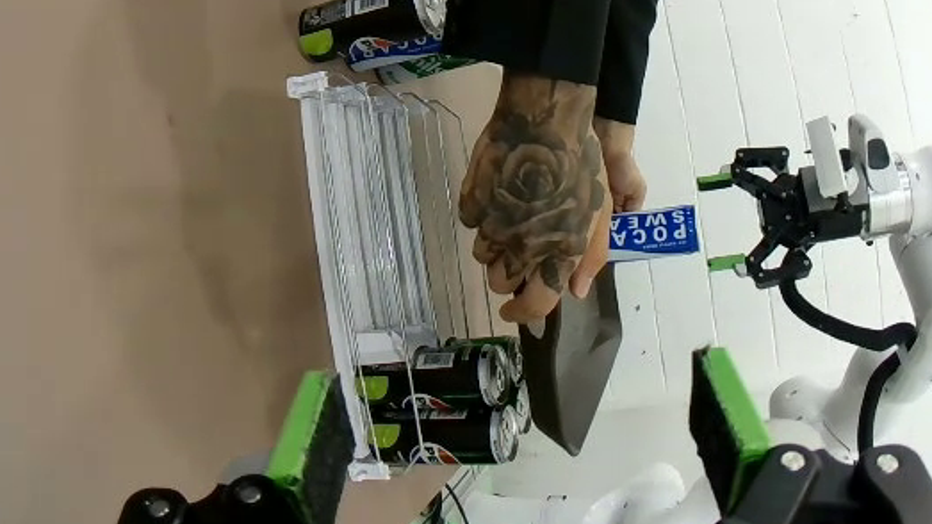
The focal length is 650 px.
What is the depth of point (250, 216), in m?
0.478
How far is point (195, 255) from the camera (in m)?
0.412
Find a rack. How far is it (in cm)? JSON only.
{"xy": [384, 148], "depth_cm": 70.3}
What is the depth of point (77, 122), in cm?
32.1
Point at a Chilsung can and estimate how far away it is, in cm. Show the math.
Location: (451, 378)
Edges: (432, 348), (434, 409)
Size in the image = sqrt((434 - 432)^2 + (409 - 348)^2) = 61 px
Physical size: about 5.5 cm
Depth = focal length * physical size / size in the image = 650 * 5.5 / 61 = 58.6 cm
